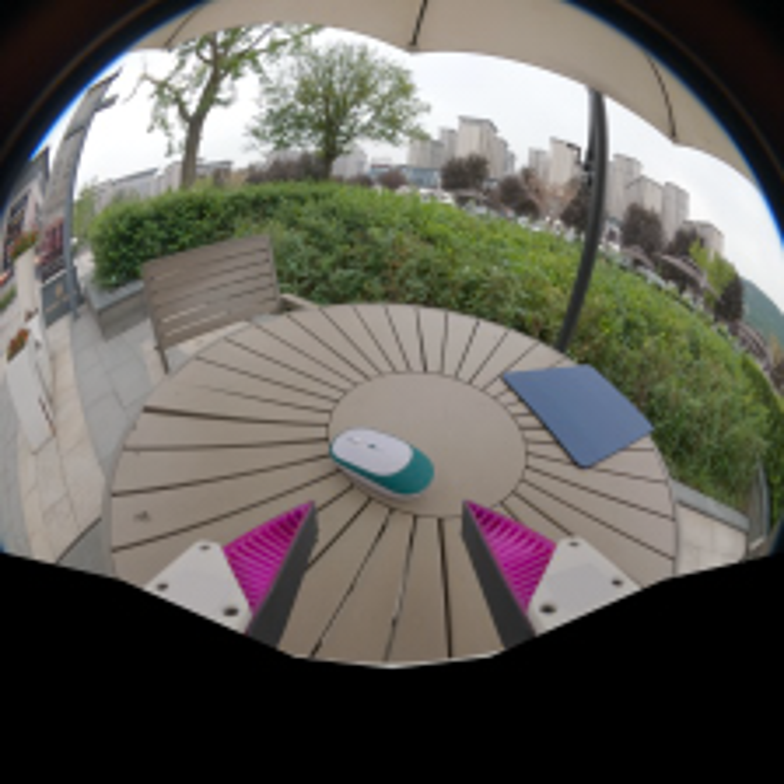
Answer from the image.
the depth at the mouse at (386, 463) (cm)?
Somewhere near 27.5 cm.
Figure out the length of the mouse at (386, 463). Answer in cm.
9.8 cm.
